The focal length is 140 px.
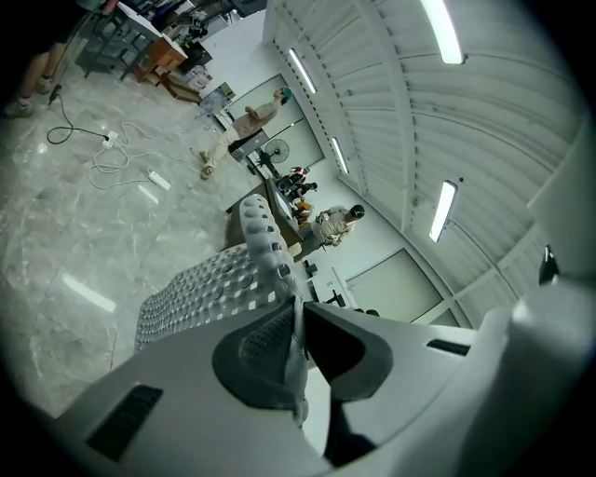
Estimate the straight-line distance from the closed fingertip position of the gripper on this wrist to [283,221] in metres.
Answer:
1.10

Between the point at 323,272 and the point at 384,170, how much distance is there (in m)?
2.66

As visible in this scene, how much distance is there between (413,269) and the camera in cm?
254.8

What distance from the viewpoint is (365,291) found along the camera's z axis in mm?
2858

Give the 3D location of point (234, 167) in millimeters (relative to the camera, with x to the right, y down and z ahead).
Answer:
(-1406, -1590, 2828)

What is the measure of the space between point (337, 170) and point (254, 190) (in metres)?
4.64

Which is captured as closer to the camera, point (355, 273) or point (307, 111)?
point (355, 273)

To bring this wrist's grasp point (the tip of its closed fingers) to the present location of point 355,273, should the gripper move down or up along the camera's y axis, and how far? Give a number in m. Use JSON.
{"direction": "down", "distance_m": 0.812}

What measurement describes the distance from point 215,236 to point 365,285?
310.2 centimetres

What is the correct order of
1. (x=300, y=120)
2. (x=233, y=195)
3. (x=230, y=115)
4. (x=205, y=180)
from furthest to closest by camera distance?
(x=300, y=120), (x=230, y=115), (x=233, y=195), (x=205, y=180)

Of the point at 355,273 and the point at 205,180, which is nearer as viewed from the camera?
the point at 205,180

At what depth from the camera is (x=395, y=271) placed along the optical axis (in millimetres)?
2745

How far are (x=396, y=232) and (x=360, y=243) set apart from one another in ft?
3.17

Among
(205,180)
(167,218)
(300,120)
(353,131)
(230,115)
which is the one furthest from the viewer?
(300,120)

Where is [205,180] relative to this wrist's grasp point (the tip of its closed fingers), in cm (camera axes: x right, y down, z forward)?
(-121.8, -81.4, 148.9)

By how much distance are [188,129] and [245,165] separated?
2115mm

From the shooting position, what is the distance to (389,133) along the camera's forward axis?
179.4 centimetres

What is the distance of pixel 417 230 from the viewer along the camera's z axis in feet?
8.42

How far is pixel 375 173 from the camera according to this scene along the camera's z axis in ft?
9.89

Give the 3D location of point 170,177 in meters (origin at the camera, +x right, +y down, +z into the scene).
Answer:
(-1.245, -0.596, 1.050)

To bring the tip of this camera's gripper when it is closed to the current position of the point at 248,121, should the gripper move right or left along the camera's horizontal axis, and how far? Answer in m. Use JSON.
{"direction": "left", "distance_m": 0.606}

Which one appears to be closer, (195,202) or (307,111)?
(195,202)

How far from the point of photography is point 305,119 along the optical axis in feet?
12.56

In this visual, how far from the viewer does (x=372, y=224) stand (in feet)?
11.57

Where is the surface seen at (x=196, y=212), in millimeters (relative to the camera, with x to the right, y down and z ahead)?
(-1003, -245, 1218)

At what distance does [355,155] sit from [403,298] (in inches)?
143.37

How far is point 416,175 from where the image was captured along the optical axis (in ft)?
5.98
